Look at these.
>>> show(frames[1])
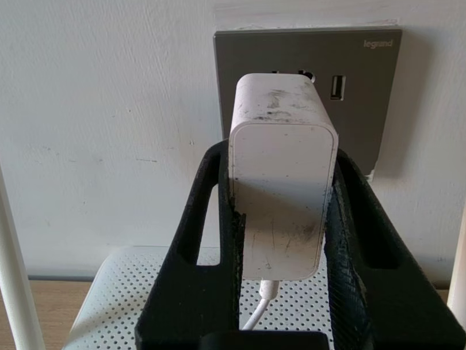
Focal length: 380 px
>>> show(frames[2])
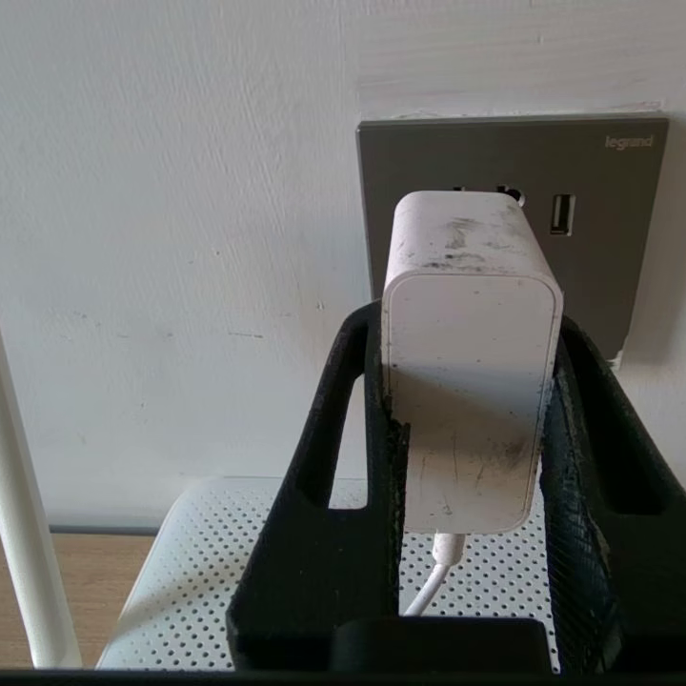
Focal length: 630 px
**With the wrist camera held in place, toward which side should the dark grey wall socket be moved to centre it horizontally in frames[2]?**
left

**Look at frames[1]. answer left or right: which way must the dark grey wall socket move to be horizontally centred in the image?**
left

